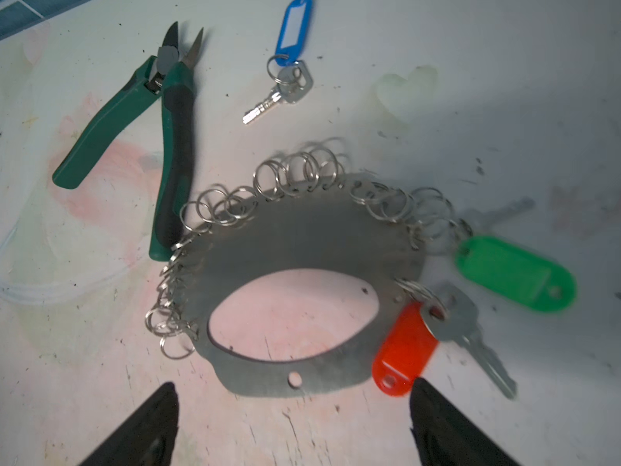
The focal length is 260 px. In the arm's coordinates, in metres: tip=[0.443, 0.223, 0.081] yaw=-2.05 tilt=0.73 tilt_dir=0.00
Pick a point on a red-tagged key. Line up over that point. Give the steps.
Red-tagged key: pixel (405, 350)
Going straight down, the gripper lands at: (329, 353)
Error right in the image ≈ 0.042 m
Error up in the image ≈ 0.005 m
Image right, in the arm's axes = (cos(yaw), sin(yaw)) = (cos(-2.05), sin(-2.05)) = (-0.461, -0.887)
Image up, in the arm's axes = (-sin(yaw), cos(yaw)) = (0.887, -0.461)
Move = error right * image right + error up * image up = 0.042 * (-0.461, -0.887) + 0.005 * (0.887, -0.461) = (-0.015, -0.040) m
Goal = tip + move = (0.443, 0.223) + (-0.015, -0.040) = (0.428, 0.183) m
Length of the move = sqrt((-0.015)^2 + (-0.040)^2) = 0.043 m
Lined up already (within 0.02 m)? 0.043 >= 0.02, so no
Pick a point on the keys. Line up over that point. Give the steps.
Keys: pixel (288, 35)
Going straight down, the gripper lands at: (329, 353)
Error right in the image ≈ -0.020 m
Error up in the image ≈ 0.199 m
Image right, in the arm's axes = (cos(yaw), sin(yaw)) = (cos(-2.05), sin(-2.05)) = (-0.461, -0.887)
Image up, in the arm's axes = (-sin(yaw), cos(yaw)) = (0.887, -0.461)
Move = error right * image right + error up * image up = -0.020 * (-0.461, -0.887) + 0.199 * (0.887, -0.461) = (0.186, -0.074) m
Goal = tip + move = (0.443, 0.223) + (0.186, -0.074) = (0.629, 0.149) m
Length of the move = sqrt(0.186^2 + (-0.074)^2) = 0.200 m
Lined up already (within 0.02 m)? 0.200 >= 0.02, so no
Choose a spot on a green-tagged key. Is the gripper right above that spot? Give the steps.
Green-tagged key: pixel (512, 274)
Going straight down, the gripper lands at: (329, 353)
Error right in the image ≈ 0.091 m
Error up in the image ≈ 0.040 m
Image right, in the arm's axes = (cos(yaw), sin(yaw)) = (cos(-2.05), sin(-2.05)) = (-0.461, -0.887)
Image up, in the arm's axes = (-sin(yaw), cos(yaw)) = (0.887, -0.461)
Move = error right * image right + error up * image up = 0.091 * (-0.461, -0.887) + 0.040 * (0.887, -0.461) = (-0.006, -0.099) m
Goal = tip + move = (0.443, 0.223) + (-0.006, -0.099) = (0.437, 0.124) m
Length of the move = sqrt((-0.006)^2 + (-0.099)^2) = 0.099 m
Lined up (within 0.02 m)? 0.099 >= 0.02, so no
